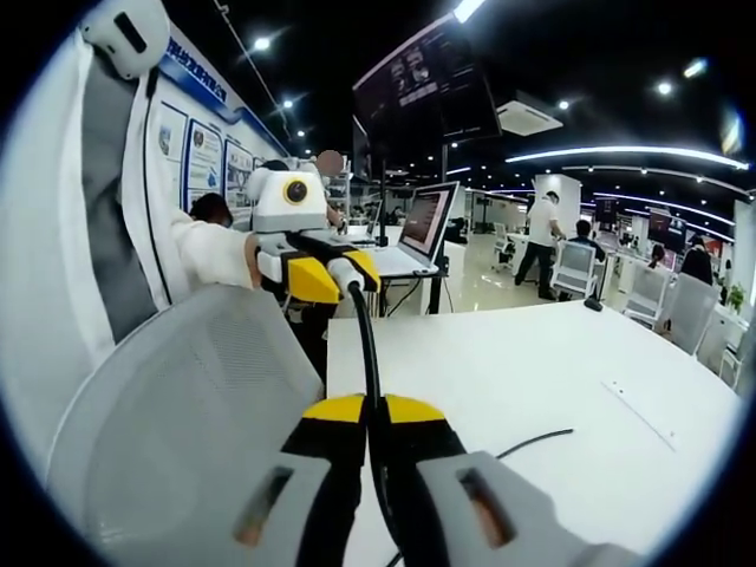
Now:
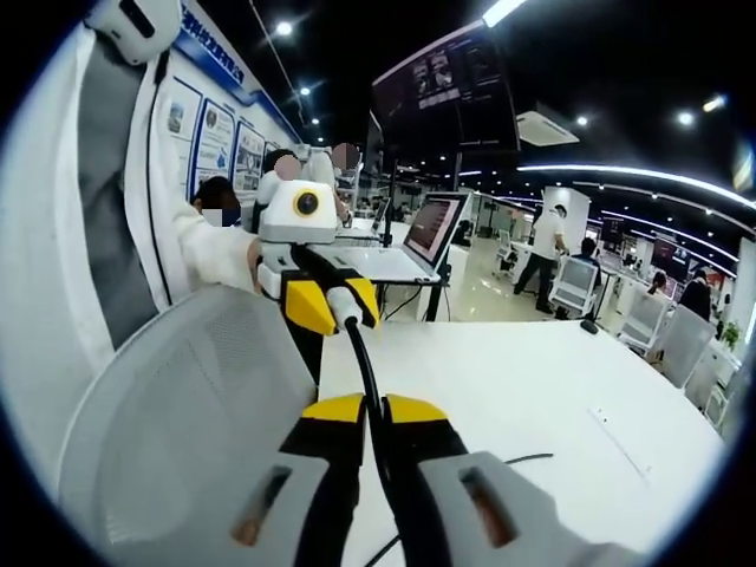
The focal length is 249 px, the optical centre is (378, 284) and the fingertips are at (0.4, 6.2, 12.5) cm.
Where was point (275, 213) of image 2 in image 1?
[267, 204]
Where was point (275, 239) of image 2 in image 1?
[270, 229]
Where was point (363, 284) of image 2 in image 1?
[360, 255]
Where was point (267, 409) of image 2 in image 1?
[271, 407]
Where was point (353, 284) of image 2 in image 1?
[351, 255]
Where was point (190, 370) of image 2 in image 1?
[191, 366]
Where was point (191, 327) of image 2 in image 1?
[191, 323]
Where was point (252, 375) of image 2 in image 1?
[254, 373]
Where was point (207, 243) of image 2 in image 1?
[204, 246]
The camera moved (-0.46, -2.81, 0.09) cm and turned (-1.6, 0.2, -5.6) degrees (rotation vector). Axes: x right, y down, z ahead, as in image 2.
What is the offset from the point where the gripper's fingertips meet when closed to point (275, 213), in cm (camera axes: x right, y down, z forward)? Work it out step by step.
Same point in image 1: (267, 204)
Lens distortion: too large to triangulate
Depth by eye ≈ 20.5 cm
Right of the camera ≈ -9.2 cm
Down from the camera ≈ -6.5 cm
Offset = (right, down, depth) − fingertips = (-9.2, -6.5, 20.5) − (0.4, 6.2, 12.5) = (-9.6, -12.7, 8.0) cm
Would closing now pinch that exact spot? no
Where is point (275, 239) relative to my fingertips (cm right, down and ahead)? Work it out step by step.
Same point in image 1: (270, 229)
Lens distortion: too large to triangulate
Depth by eye ≈ 21.6 cm
Right of the camera ≈ -9.5 cm
Down from the camera ≈ -4.3 cm
Offset = (right, down, depth) − fingertips = (-9.5, -4.3, 21.6) − (0.4, 6.2, 12.5) = (-9.9, -10.5, 9.1) cm
Would closing now pinch that exact spot? no
